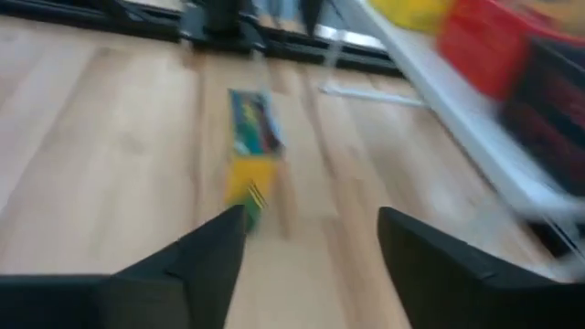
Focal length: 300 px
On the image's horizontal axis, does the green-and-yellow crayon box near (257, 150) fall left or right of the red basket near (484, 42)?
Left
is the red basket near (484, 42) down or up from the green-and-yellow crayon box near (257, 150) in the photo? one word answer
Up
